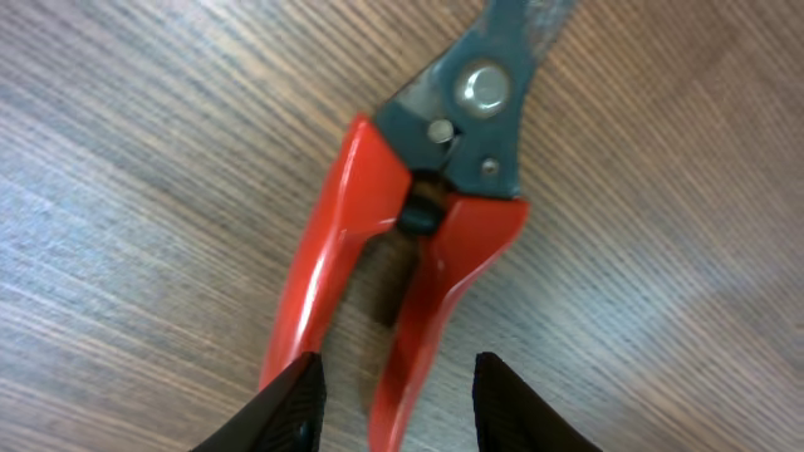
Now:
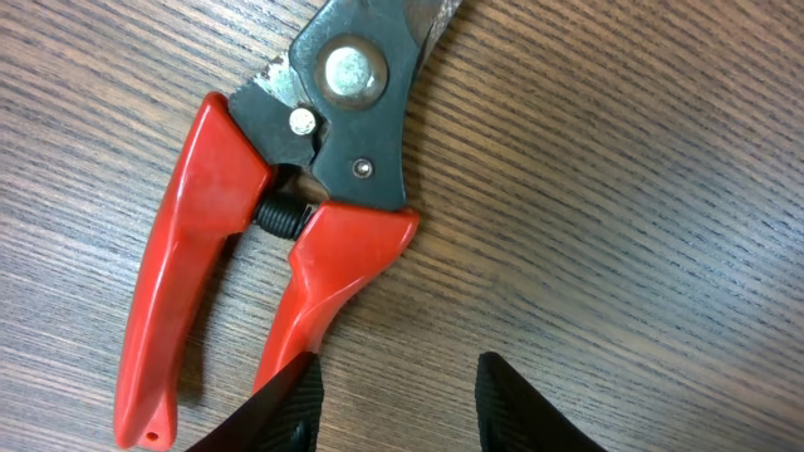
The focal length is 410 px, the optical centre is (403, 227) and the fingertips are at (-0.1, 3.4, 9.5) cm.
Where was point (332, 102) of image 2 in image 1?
[466, 113]
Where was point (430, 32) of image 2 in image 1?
[538, 53]
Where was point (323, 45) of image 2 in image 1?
[460, 67]
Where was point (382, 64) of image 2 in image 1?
[506, 80]
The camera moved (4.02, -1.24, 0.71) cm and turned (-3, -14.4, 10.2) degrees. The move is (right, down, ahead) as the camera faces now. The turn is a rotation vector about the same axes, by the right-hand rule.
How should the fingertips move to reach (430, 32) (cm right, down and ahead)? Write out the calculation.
Same point in image 1: (538, 53)
Lens distortion: small
With the camera's turn undone = (538, 53) rotated by (3, 14.4, -10.2) degrees = (628, -30)
Parallax in x = 628 - 430 = 198 px
Pixels from centre = 628 - 403 = 225 px
Depth = (focal length × move right - pixels from centre × move ahead) / parallax = (410 × 4.02 - 225 × 0.71) / 198 = (1648.2 - 159.75) / 198 = 1488.45 / 198 = 7.5 cm
Right of the camera = (x - centre x) × depth / focal length = (430 - 403) × 7.5 / 410 = 0.5 cm
Down from the camera = (y - centre y) × depth / focal length = (32 - 227) × 7.5 / 410 = -3.6 cm
From the fingertips = (right, down, depth) - fingertips = (0.5, -3.6, 7.5) - (-0.1, 3.4, 9.5) = (0.6, -7.0, -2.0) cm
Would closing now pinch that exact spot? no
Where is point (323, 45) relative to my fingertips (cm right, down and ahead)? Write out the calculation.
Same point in image 1: (460, 67)
Lens distortion: small
With the camera's turn undone = (460, 67) rotated by (3, 14.4, -10.2) degrees = (538, 13)
Parallax in x = 538 - 323 = 215 px
Pixels from centre = 538 - 403 = 135 px
Depth = (focal length × move right - pixels from centre × move ahead) / parallax = (410 × 4.02 - 135 × 0.71) / 215 = (1648.2 - 95.85) / 215 = 1552.35 / 215 = 7.2 cm
Right of the camera = (x - centre x) × depth / focal length = (323 - 403) × 7.2 / 410 = -1.4 cm
Down from the camera = (y - centre y) × depth / focal length = (45 - 227) × 7.2 / 410 = -3.2 cm
From the fingertips = (right, down, depth) - fingertips = (-1.4, -3.2, 7.2) - (-0.1, 3.4, 9.5) = (-1.3, -6.6, -2.3) cm
Would closing now pinch that exact spot? no
